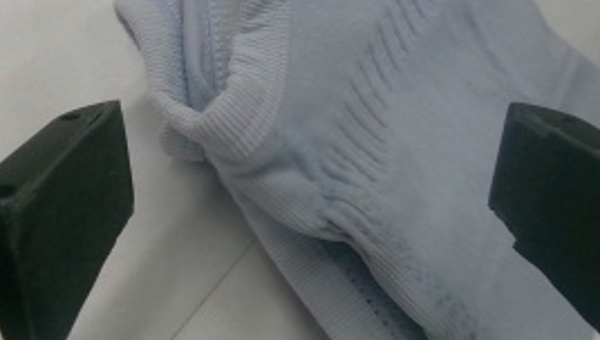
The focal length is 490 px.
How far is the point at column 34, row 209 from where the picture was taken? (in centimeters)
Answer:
7.0 cm
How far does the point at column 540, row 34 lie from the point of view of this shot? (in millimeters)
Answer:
178 mm
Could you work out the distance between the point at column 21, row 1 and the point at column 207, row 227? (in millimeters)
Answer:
103 mm
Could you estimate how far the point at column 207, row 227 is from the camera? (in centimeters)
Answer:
15.0 cm
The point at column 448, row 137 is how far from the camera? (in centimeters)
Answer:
14.5 cm
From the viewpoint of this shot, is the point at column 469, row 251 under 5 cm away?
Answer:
No
